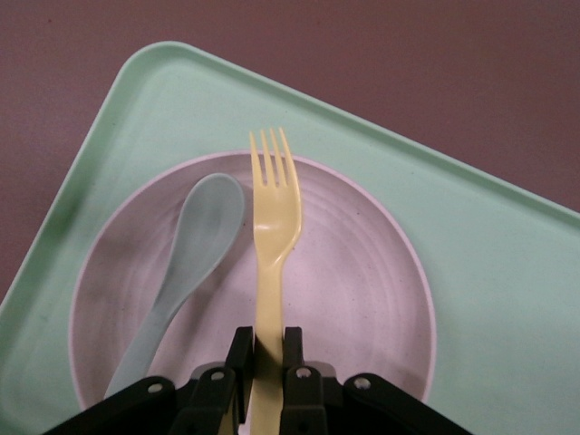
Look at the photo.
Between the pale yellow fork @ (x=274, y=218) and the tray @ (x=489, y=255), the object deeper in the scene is the tray.
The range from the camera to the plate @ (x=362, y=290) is 21 centimetres.
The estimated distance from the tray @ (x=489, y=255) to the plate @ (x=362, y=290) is 8 centimetres.
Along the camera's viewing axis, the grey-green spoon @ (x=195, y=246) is 20 centimetres out.
